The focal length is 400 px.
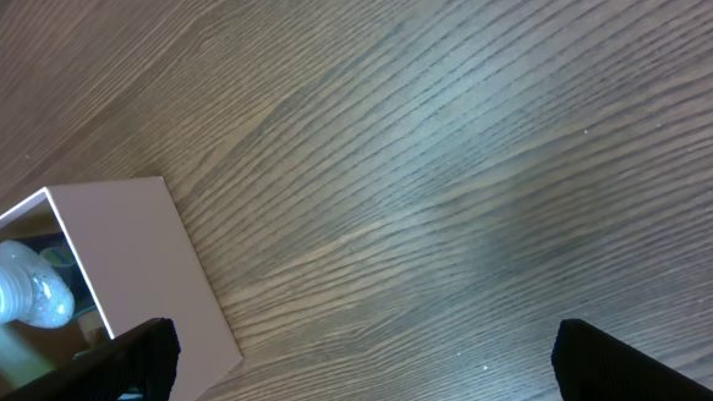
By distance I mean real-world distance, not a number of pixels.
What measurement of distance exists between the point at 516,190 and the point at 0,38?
528 mm

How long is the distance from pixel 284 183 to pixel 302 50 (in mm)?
107

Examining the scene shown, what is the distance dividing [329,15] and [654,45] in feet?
0.708

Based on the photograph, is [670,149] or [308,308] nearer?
[670,149]

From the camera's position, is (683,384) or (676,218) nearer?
(683,384)

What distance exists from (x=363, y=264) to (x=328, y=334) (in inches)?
2.76

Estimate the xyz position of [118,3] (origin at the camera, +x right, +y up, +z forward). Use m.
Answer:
(-0.218, 0.181, 0.361)

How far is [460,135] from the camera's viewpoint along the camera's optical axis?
0.279m

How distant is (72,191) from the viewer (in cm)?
28.5

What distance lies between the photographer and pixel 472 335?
0.294 meters

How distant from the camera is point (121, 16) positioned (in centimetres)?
36.1

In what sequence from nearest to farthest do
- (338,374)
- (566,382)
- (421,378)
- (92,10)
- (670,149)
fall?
1. (566,382)
2. (670,149)
3. (421,378)
4. (338,374)
5. (92,10)

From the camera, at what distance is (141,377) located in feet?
0.270

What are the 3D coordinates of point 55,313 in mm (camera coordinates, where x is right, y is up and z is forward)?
(-220, -83, 290)

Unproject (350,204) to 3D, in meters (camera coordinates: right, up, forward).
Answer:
(-0.005, -0.003, 0.311)

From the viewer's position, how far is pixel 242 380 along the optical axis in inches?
14.41

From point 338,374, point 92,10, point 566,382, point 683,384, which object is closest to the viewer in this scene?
point 683,384

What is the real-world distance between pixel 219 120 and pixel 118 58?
0.413 ft

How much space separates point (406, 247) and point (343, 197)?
2.47 inches

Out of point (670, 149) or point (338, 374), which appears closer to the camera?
point (670, 149)

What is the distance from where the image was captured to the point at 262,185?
335 millimetres

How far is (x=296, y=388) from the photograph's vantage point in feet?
1.143

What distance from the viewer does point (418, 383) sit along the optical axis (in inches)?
12.28
